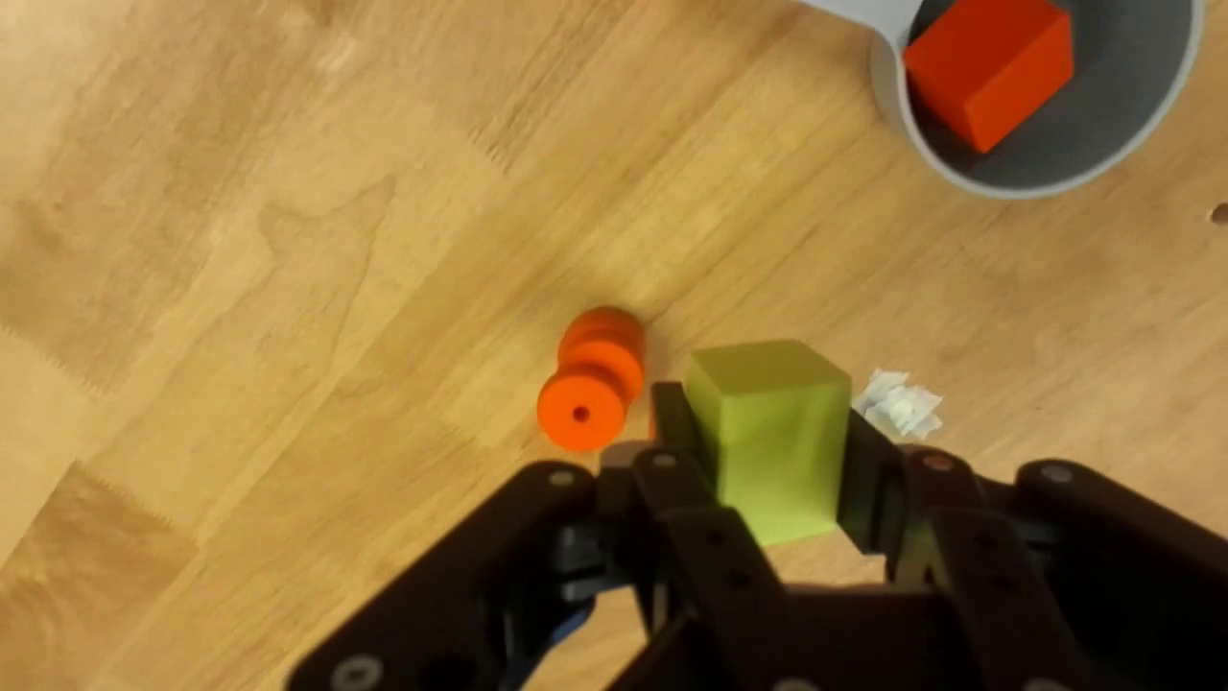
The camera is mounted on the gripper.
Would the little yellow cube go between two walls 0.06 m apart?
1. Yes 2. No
1
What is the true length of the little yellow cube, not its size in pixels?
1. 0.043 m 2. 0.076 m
1
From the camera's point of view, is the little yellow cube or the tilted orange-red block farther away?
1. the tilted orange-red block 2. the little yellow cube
1
